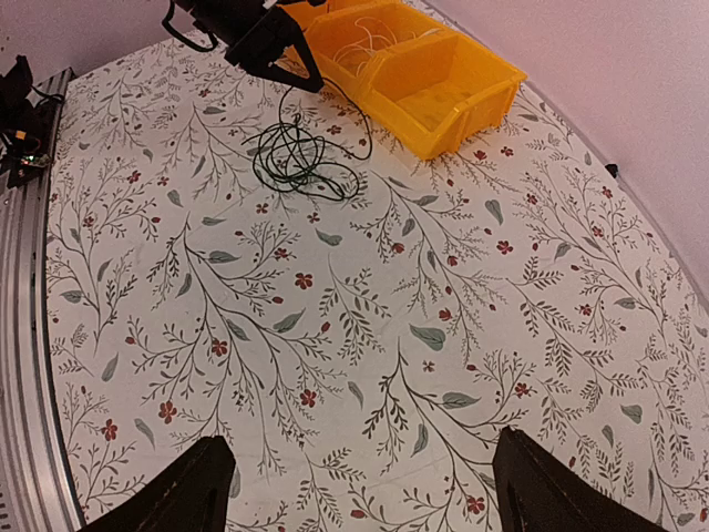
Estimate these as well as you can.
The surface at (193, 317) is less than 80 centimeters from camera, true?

yes

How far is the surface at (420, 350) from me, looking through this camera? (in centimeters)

The distance between the camera and the surface at (420, 350) comes out to 31.1 centimeters.

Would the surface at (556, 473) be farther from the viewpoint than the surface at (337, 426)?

no

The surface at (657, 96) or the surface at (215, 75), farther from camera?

Checking the surface at (657, 96) against the surface at (215, 75), the farther from the camera turns out to be the surface at (215, 75).

